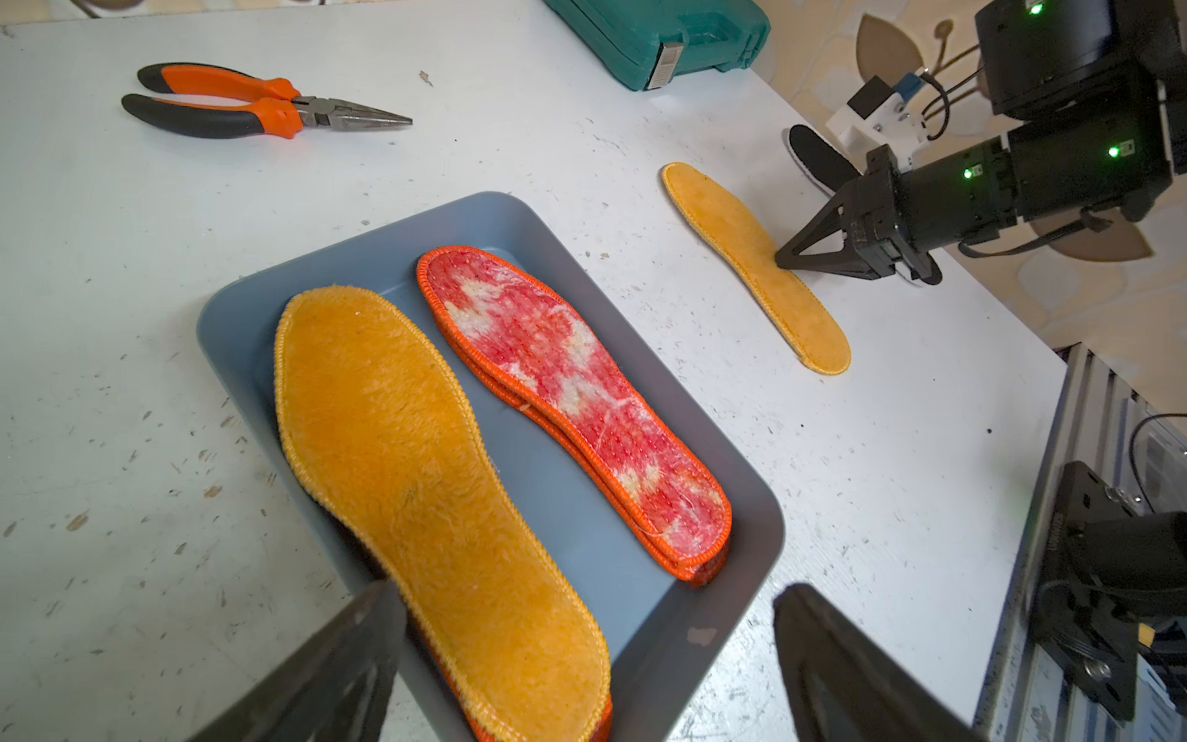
Input: Reading across the image the way English is read, which one comes later, the red-speckled insole at (525, 341) or the yellow insole at (714, 212)?
Output: the yellow insole
Input: Rotate this picture by 180°. Which side is the yellow insole at (714, 212) on relative to the red-speckled insole at (525, 341), right or left?
Output: left
Input: If a photographer sorted just the yellow insole at (714, 212) and the red-speckled insole at (525, 341) into near and far layers, would the red-speckled insole at (525, 341) go in the background or the foreground?
Output: the foreground
